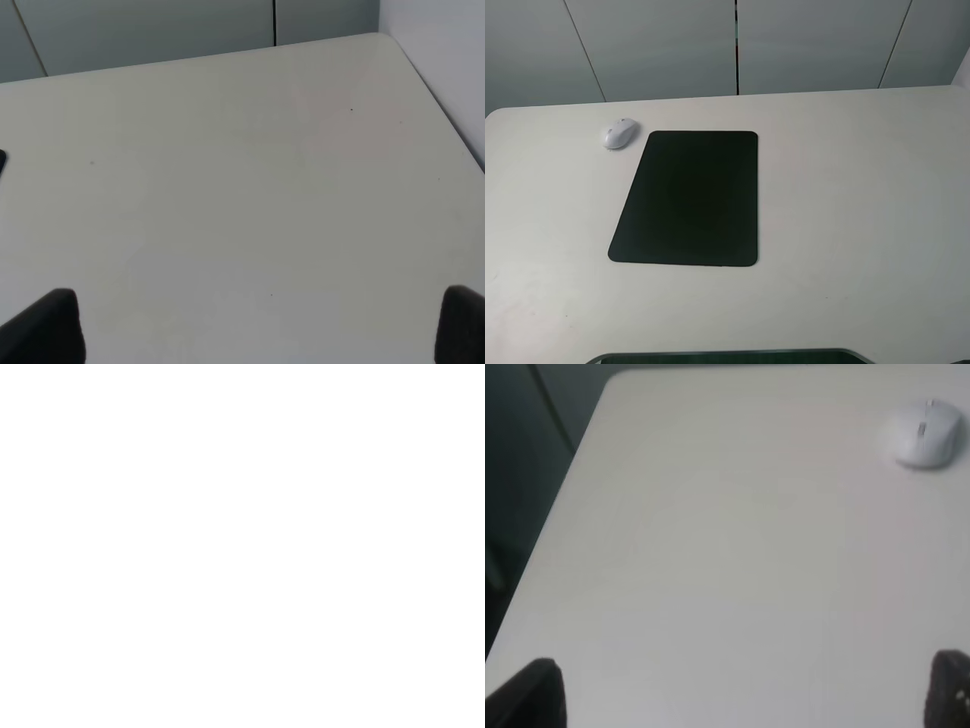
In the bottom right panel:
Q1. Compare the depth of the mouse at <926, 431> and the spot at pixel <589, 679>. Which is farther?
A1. The mouse at <926, 431>.

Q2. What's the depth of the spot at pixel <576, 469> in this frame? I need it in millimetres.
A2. 553 millimetres.

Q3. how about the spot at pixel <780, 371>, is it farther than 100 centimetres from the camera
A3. No.

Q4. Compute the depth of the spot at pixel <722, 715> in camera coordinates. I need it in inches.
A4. 14.4 inches.

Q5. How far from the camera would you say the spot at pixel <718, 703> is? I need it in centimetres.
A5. 37.1 centimetres.

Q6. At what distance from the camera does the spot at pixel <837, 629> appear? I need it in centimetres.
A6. 39.5 centimetres.

